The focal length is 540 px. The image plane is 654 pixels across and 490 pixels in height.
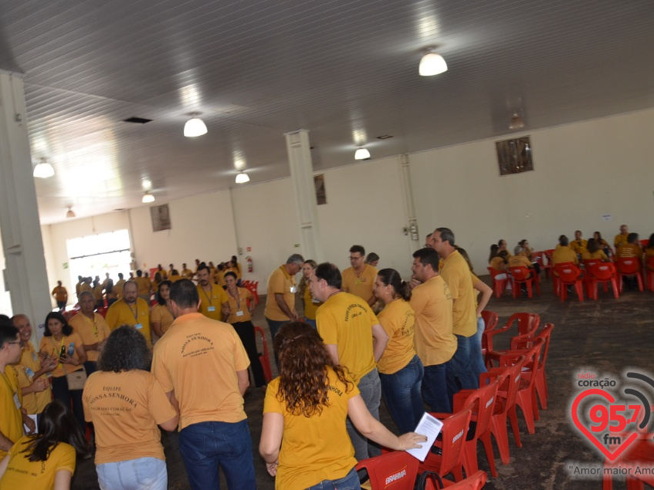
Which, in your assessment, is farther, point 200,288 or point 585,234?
point 585,234

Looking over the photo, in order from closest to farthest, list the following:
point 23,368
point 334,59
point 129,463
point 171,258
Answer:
point 129,463, point 23,368, point 334,59, point 171,258

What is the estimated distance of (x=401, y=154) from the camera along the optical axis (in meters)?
16.3

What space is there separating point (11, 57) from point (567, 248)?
963cm

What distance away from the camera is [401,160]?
16.4 metres

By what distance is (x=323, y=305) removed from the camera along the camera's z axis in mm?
3334

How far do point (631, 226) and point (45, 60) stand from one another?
13.4m

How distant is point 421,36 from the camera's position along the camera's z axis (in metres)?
6.11

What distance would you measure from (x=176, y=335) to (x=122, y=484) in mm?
766

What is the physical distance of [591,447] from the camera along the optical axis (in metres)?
4.10

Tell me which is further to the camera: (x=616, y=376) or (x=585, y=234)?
(x=585, y=234)

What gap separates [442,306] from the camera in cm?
409

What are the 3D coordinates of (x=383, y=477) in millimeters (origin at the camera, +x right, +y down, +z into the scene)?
(259, 1070, 2513)

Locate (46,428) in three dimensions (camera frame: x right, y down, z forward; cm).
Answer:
(-124, 81, 237)

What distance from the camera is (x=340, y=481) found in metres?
2.25

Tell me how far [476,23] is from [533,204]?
31.9 ft

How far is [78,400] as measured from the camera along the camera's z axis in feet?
17.1

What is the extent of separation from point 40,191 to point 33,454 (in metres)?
13.3

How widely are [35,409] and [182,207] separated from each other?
1665cm

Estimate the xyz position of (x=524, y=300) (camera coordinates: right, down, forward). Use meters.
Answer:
(4.08, 1.15, 11.34)

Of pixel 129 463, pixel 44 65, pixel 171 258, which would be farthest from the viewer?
pixel 171 258

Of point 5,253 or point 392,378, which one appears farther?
point 5,253

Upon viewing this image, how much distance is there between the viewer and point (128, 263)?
21863 mm
